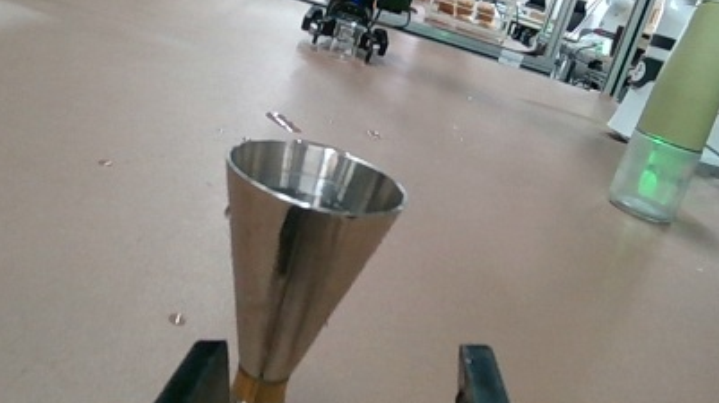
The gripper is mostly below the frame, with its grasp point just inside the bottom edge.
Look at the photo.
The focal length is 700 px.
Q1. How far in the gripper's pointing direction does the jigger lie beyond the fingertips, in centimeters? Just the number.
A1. 4.3

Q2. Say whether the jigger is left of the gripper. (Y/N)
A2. Y

